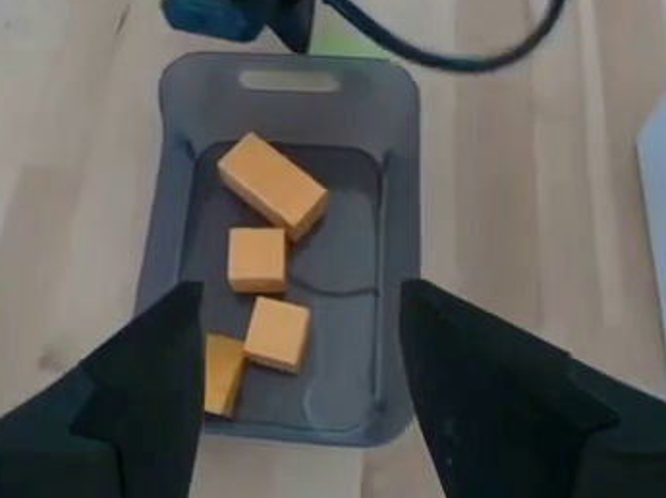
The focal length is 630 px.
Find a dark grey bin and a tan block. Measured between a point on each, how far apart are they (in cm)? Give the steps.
Dark grey bin: at (342, 128), depth ≈ 39.4 cm
Tan block: at (275, 186), depth ≈ 35.5 cm
Difference across the image ≈ 5.8 cm
Depth difference = 39.4 - 35.5 = 3.9 cm
Straight-line distance = √(difference across the image² + depth difference²) = √(5.8² + 3.9²) = 7.0 cm
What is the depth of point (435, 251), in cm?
37.1
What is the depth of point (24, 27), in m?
0.467
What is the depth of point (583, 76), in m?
0.413
